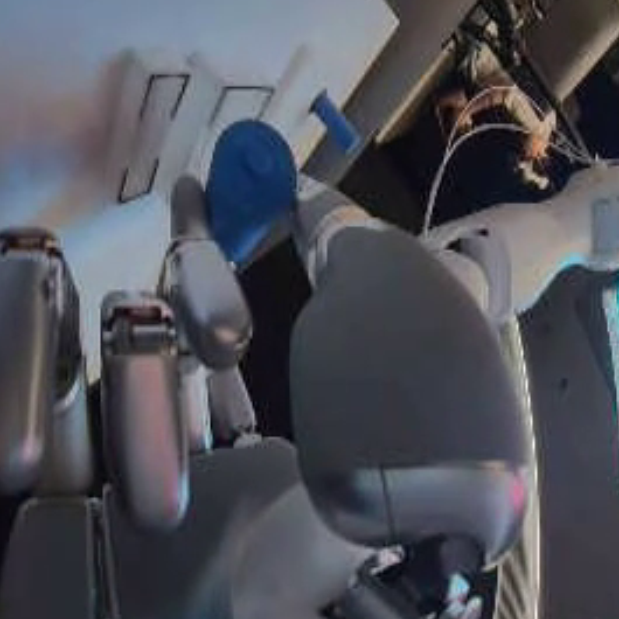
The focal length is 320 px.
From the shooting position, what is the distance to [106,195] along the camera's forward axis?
124 mm

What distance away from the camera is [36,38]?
0.051 m

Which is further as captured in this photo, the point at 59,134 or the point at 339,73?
the point at 339,73

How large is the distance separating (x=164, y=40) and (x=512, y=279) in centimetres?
37.2

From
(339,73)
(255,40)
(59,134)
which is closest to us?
(59,134)

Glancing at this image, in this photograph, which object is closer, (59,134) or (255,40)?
(59,134)

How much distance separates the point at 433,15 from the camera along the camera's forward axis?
34.1 centimetres

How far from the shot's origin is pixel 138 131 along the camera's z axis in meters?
0.102

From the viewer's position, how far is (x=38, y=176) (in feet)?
0.273

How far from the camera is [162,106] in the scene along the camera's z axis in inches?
3.90

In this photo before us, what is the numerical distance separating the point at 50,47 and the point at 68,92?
17mm

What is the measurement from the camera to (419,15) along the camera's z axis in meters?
0.301

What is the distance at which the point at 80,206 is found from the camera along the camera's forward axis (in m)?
0.114

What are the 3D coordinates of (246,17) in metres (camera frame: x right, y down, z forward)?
(-0.025, -0.105, 0.114)

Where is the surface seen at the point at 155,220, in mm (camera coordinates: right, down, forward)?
(-97, -44, 179)

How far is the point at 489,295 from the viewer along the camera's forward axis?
1.057 feet

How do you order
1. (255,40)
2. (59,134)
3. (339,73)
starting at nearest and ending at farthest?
(59,134), (255,40), (339,73)

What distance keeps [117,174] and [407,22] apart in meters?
0.339

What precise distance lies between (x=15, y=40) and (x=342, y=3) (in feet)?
0.606

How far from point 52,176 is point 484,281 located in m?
0.366

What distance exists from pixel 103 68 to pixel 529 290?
1.388ft

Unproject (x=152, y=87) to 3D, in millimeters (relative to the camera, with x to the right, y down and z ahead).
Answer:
(-53, -62, 89)
